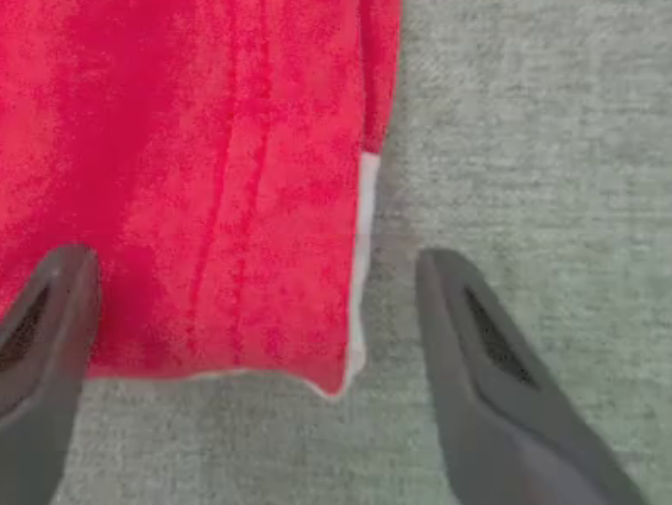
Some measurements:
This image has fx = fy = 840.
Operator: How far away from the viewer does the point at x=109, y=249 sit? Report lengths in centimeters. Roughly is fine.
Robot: The point at x=109, y=249 sits about 11 centimeters away.
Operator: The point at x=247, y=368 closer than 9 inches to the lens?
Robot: yes
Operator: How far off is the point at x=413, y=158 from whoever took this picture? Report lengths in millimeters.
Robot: Looks like 113 millimeters.
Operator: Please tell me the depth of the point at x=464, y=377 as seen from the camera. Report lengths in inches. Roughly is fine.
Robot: Maybe 3 inches.
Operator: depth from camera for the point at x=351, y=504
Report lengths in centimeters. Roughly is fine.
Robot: Approximately 11 centimeters.
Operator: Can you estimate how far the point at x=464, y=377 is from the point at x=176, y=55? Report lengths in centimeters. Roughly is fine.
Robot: Close to 6 centimeters.
